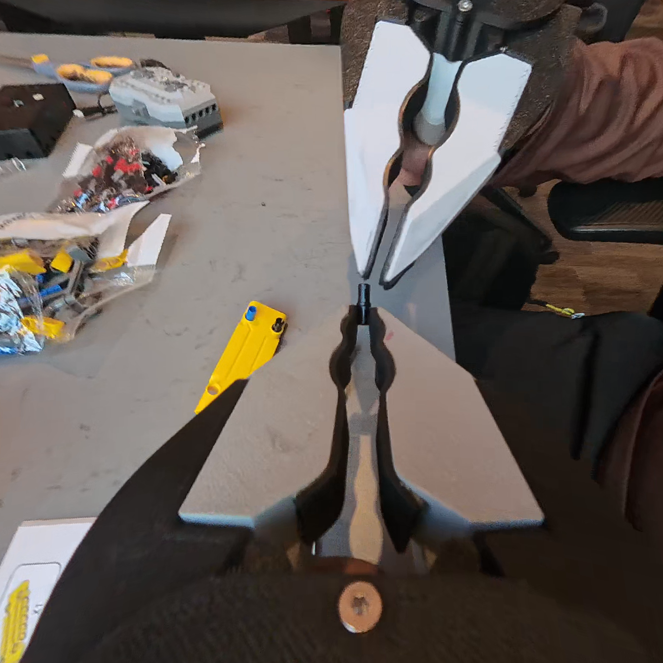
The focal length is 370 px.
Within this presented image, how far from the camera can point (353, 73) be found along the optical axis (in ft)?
0.493

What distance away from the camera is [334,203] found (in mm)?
310

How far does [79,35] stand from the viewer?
63.2 centimetres

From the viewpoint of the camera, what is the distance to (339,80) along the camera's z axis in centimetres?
47.1

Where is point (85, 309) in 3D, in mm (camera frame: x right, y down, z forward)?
(-145, -12, 241)

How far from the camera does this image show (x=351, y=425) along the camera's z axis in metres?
0.190

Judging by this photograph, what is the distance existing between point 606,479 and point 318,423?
0.261m

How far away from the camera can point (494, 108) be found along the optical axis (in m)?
0.142

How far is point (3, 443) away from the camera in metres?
0.197

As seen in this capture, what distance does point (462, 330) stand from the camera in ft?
1.109

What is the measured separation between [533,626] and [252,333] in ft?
0.615

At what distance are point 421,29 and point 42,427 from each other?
25.5 cm

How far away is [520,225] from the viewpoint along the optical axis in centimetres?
68.7

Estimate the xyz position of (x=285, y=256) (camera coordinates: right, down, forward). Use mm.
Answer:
(-30, -53, 273)

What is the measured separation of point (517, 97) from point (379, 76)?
0.054 metres

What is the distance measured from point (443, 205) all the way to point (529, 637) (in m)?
0.130

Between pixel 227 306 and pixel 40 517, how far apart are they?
5.35 inches

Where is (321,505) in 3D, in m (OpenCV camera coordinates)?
(-0.001, 0.033, 0.070)
